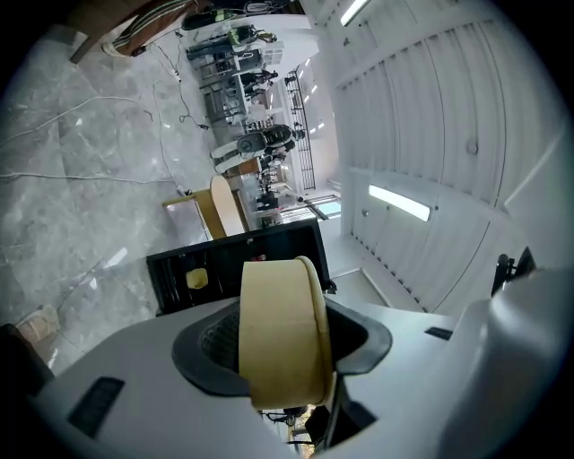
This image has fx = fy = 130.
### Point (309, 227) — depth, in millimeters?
605 millimeters.

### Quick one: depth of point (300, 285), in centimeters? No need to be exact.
10 centimeters.

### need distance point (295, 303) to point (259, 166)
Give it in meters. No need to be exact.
2.37 meters.

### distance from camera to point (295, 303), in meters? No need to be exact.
0.09 meters.

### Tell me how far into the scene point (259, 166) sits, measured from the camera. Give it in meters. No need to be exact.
2.14 meters.

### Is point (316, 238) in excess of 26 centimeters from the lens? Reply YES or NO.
YES.

